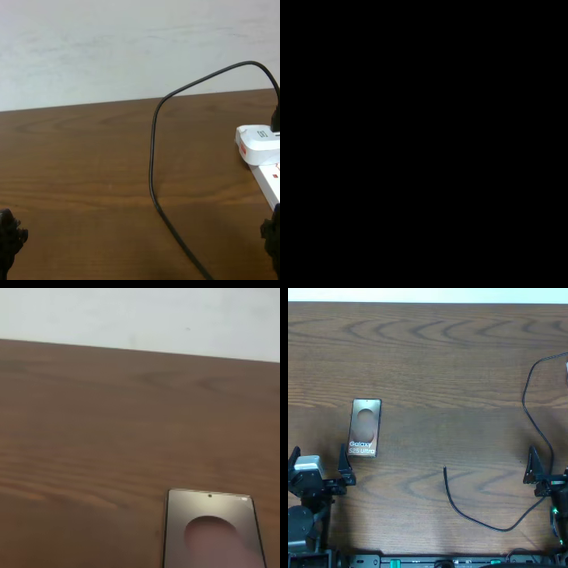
Prompt: How far off is the phone seen at <214, 556> from whoever took this picture? No need to be exact.
Response: 29 centimeters.

Prompt: How far off is point <75, 355> from whoever took this picture? No need to be exact.
Response: 59 centimeters.

Prompt: How far off is point <17, 382> from whoever took this picture? No need to be exact.
Response: 50 centimeters.

Prompt: How far off is point <253, 389> from whoever took this picture? No need to be exact.
Response: 53 centimeters.

Prompt: How far off is point <116, 324> from whoever took this picture? No need to be exact.
Response: 59 centimeters.

Prompt: How far off is point <82, 371> from whoever took this picture? No need to be exact.
Response: 54 centimeters.

Prompt: How far does point <17, 542> lie from the point of view of this shot? No need to be exact.
Response: 29 centimeters.

Prompt: Estimate, in the real 3D scene, the distance from point <75, 355> to the phone seen at <214, 556>. No need to be exact.
Response: 40 centimeters.

